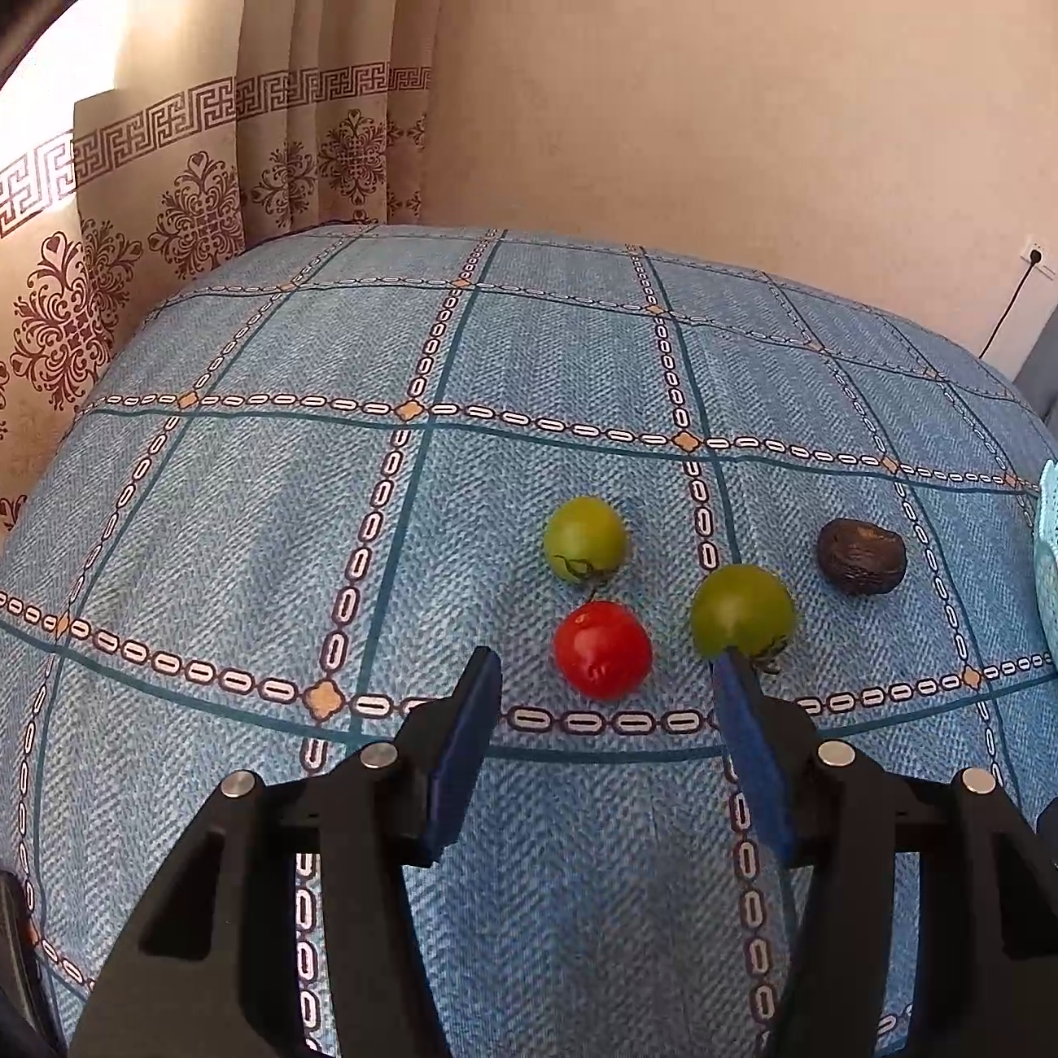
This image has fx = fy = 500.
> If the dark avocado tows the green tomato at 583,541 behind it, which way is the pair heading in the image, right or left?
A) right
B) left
A
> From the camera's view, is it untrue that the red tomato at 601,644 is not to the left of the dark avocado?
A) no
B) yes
B
